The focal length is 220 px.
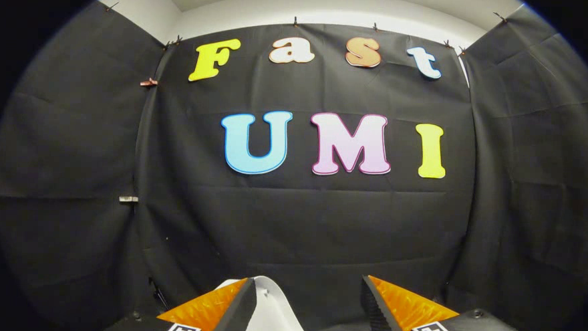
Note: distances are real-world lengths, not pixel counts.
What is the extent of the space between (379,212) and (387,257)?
0.24 metres

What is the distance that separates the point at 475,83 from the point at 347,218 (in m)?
1.22

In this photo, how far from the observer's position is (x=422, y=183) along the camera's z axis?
35.30 inches

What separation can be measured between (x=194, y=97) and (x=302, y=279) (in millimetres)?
1138

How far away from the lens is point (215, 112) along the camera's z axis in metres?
0.98

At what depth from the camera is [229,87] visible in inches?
39.53

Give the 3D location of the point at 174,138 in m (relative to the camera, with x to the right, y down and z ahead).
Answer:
(-0.576, -0.164, 0.938)

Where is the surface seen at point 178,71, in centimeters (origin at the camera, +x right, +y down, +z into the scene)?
(-67.1, -64.5, 103.5)

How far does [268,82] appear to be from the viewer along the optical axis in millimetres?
1007

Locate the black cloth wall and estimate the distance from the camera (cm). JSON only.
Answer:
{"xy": [305, 230], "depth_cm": 86.9}

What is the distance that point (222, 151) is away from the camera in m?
0.94

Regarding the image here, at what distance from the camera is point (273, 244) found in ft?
2.85

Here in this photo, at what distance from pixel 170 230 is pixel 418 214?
1178 millimetres

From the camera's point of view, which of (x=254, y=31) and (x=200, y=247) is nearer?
(x=200, y=247)

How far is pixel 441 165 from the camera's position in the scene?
913 mm

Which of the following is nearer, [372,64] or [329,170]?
[329,170]

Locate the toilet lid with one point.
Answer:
(272,317)

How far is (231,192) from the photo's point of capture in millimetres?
898
